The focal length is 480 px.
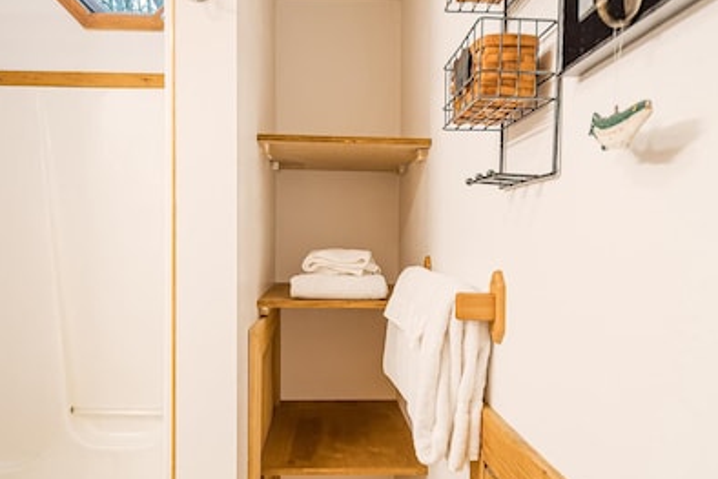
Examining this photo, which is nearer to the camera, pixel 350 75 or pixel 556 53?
pixel 556 53

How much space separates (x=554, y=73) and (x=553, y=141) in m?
0.09

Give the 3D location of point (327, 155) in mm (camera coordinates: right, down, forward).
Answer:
(-108, -276, 1579)

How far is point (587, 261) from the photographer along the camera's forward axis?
23.7 inches

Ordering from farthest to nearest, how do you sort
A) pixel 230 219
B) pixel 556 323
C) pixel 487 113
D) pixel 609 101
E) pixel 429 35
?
pixel 429 35
pixel 230 219
pixel 487 113
pixel 556 323
pixel 609 101

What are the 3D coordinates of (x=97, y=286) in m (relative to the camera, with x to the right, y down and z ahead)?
(-1.00, 0.18, 1.81)

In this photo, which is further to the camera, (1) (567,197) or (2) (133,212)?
(2) (133,212)

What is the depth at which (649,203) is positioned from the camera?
1.62 ft

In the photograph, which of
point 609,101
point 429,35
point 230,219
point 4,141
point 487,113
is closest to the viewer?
point 609,101

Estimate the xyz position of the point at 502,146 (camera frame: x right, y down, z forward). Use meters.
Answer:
(0.26, -0.17, 0.88)

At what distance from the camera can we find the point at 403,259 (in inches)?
72.3

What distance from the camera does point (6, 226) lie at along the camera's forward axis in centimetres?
176

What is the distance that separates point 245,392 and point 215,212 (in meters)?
0.46

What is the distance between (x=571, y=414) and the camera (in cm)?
64

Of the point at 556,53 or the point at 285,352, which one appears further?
the point at 285,352

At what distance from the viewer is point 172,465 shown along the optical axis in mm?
1099

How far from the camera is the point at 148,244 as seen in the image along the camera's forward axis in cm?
182

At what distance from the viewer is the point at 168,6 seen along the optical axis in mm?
1076

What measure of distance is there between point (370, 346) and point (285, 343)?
34cm

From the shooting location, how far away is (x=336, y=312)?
6.22 feet

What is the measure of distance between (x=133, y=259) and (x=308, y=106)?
2.97 ft

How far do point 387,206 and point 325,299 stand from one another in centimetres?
63

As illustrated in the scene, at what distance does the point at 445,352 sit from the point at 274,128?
4.06 feet
